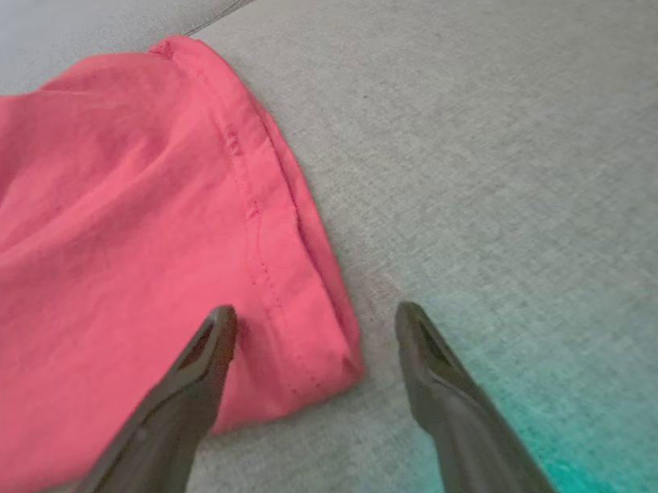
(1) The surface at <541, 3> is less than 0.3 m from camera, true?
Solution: yes
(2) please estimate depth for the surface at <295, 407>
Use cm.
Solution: 9.3 cm
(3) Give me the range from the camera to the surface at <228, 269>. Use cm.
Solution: 12.2 cm
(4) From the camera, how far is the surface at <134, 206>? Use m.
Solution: 0.144 m
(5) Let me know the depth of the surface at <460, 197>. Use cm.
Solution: 12.7 cm
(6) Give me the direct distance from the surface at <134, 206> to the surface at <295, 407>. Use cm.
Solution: 9.8 cm
